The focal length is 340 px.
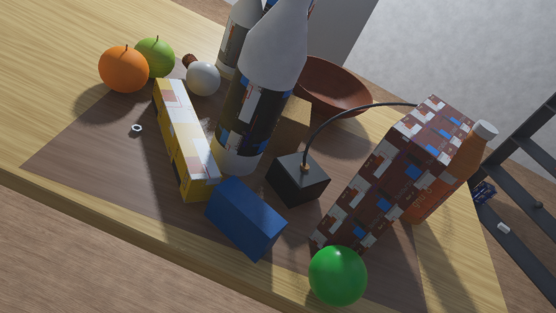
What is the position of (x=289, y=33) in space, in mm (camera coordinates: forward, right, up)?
(370, 12, 132)

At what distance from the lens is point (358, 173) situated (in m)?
0.380

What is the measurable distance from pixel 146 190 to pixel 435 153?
32.8 centimetres

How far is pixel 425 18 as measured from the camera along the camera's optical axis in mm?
2573

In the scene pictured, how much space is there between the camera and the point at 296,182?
46.3cm

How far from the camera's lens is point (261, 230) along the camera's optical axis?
1.228ft

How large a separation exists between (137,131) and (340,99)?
17.98 inches

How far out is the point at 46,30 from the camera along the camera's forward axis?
22.66 inches

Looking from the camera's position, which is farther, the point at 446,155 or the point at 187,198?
the point at 187,198

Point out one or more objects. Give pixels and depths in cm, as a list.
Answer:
- box [291, 127]: 53.3 cm
- ball [337, 276]: 36.1 cm
- bulb [201, 76]: 56.2 cm

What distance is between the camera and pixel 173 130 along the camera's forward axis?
45.1 centimetres

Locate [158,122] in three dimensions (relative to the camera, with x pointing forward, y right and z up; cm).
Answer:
(51.3, -17.8, 5.0)

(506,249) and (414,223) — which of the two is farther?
(506,249)

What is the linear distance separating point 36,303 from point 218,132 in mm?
844

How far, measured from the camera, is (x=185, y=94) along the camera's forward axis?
1.684 feet

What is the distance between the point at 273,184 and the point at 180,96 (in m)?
0.187

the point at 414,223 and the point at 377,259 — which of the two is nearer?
the point at 377,259

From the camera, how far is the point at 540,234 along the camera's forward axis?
2170mm
